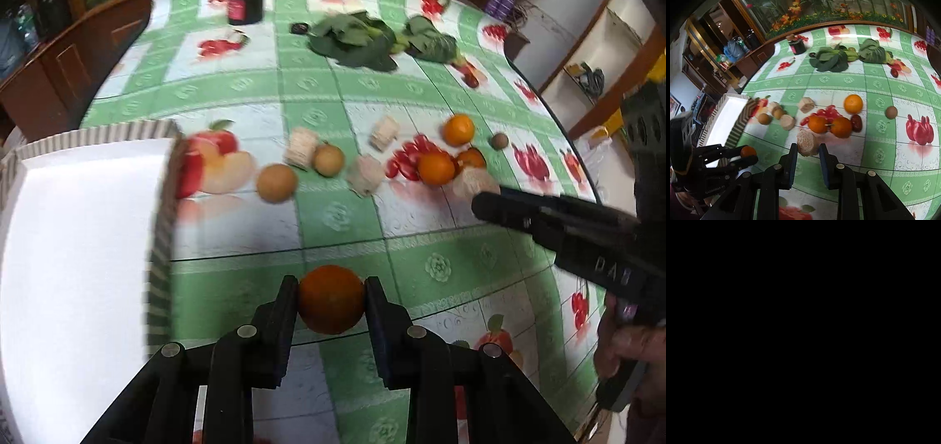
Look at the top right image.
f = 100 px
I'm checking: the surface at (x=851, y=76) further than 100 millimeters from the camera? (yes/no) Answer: yes
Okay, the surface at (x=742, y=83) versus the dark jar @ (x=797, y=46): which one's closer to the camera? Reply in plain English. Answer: Looking at the surface at (x=742, y=83) and the dark jar @ (x=797, y=46), what sits nearer the lens is the dark jar @ (x=797, y=46).
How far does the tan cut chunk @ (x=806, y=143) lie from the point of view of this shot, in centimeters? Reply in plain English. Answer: Seen from the camera, the tan cut chunk @ (x=806, y=143) lies at a depth of 11.8 centimeters.
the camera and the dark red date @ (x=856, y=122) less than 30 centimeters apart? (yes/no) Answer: yes
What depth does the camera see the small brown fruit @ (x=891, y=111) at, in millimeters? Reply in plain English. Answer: The range from the camera to the small brown fruit @ (x=891, y=111) is 129 millimeters.
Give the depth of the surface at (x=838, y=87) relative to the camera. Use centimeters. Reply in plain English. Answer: Along the camera's viewing axis, the surface at (x=838, y=87) is 21.1 centimeters out.
